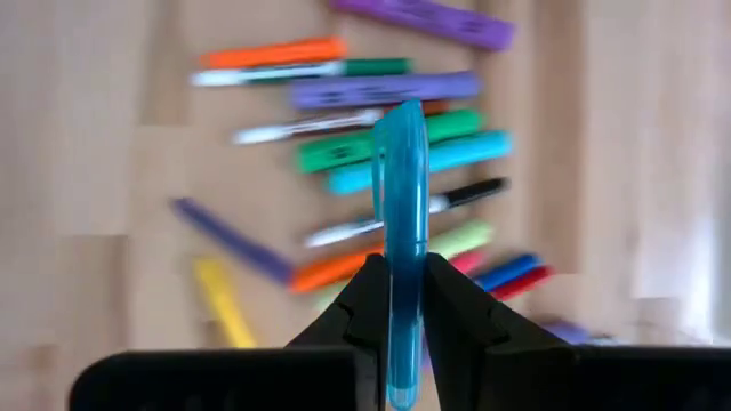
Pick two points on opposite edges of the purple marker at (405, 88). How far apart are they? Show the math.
Real size ≈ 12.6 cm
Endpoints: (290, 94), (479, 85)
Size in pixels = √((479 - 290)² + (94 - 85)²) = 189 px
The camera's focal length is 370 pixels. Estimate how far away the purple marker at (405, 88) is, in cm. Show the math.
Depth = focal length × real size / size in pixels = 370 × 12.6 / 189 = 24.7 cm
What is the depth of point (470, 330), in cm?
6.4
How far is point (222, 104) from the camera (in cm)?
23.9
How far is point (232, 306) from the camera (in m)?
0.246
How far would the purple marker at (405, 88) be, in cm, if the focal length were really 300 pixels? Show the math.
Depth = focal length × real size / size in pixels = 300 × 12.6 / 189 = 20.0 cm
